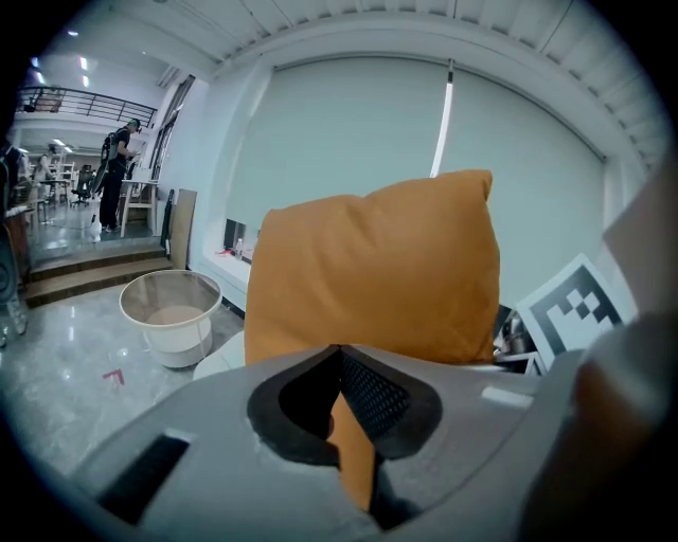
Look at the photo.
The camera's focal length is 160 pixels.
Looking at this photo, is the spot at pixel (320, 136) or the spot at pixel (235, 263) farther from where the picture was taken? Reply in plain English.
Comparing the spot at pixel (235, 263) and the spot at pixel (320, 136), the more distant object is the spot at pixel (235, 263).
What's the z-distance of the spot at pixel (239, 274) from the camera? Report lengths in millimeters. Reply in plain English.
Along the camera's viewing axis, the spot at pixel (239, 274) is 1292 mm out.
quick q: the spot at pixel (195, 255) farther from cam than the spot at pixel (458, 159)? (yes/no)
yes
Am I right that the spot at pixel (285, 169) is closer to the camera than the spot at pixel (408, 139), or not? (yes/no)
no
Quick check: how far is the spot at pixel (408, 139) from the spot at pixel (195, 255)? Report lengths in millimeters. Reply in plain English.
The vector from the spot at pixel (408, 139) to the spot at pixel (195, 255) has a length of 2301 mm.
Based on this photo, what's the distance between the spot at pixel (458, 159) and the spot at pixel (235, 263)? Report lengths in millimeters. Reply in plain English.
In the real scene, the spot at pixel (458, 159) and the spot at pixel (235, 263) are separated by 2033 mm, point to point.
